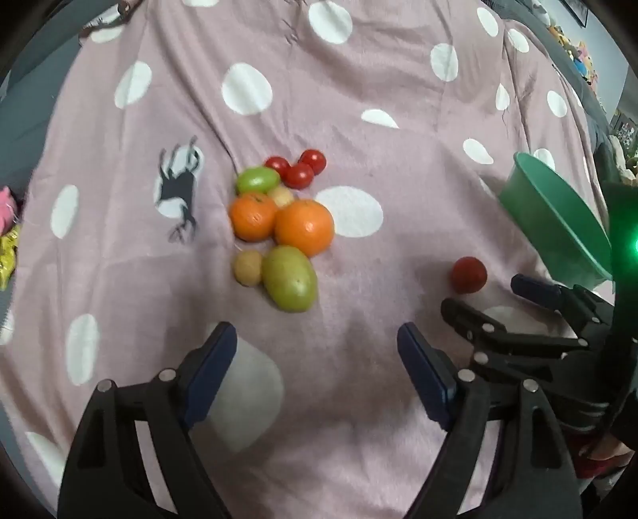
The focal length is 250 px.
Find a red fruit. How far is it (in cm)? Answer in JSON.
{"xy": [313, 157], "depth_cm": 25.7}
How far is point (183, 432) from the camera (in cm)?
4.7
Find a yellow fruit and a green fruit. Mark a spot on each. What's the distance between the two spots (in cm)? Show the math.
Yellow fruit: pixel (247, 265), depth ≈ 17.5 cm
Green fruit: pixel (289, 276), depth ≈ 16.4 cm
Gap in the image plane ≈ 3.4 cm
Depth gap = 17.5 - 16.4 = 1.1 cm
Total distance = √(gap in the image plane² + depth gap²) = √(3.4² + 1.1²) = 3.6 cm
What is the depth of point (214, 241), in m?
0.183
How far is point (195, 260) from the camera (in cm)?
18.4
